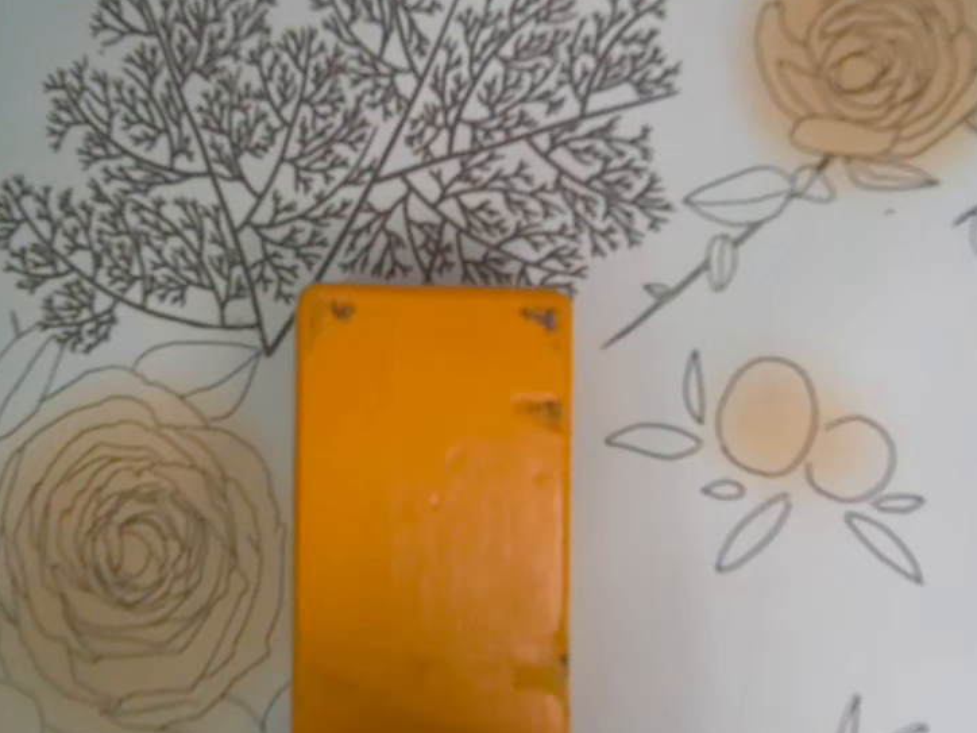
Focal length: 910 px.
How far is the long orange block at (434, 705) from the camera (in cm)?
8.9
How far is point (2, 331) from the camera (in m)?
0.115
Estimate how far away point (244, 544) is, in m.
0.110
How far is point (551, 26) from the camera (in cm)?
11.0
